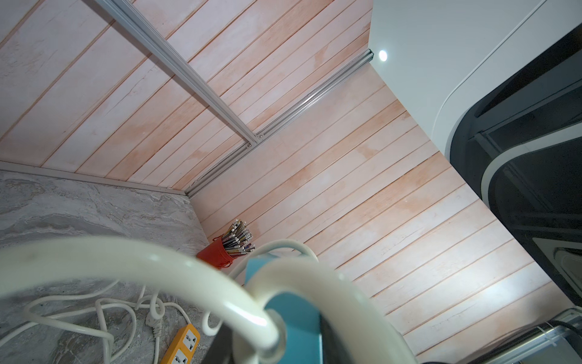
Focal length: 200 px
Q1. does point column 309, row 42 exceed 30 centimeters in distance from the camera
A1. Yes

